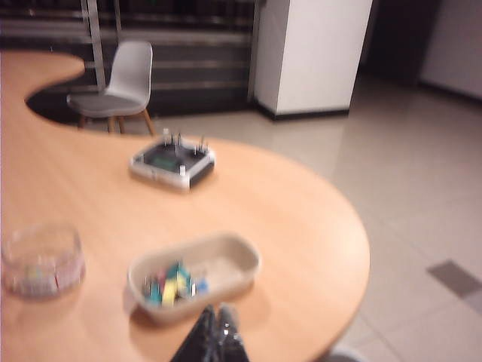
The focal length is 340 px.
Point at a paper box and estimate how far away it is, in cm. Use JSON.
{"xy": [193, 275], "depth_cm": 54.1}
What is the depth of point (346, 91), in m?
4.012
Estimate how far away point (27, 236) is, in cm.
59.4
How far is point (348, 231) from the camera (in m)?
0.683
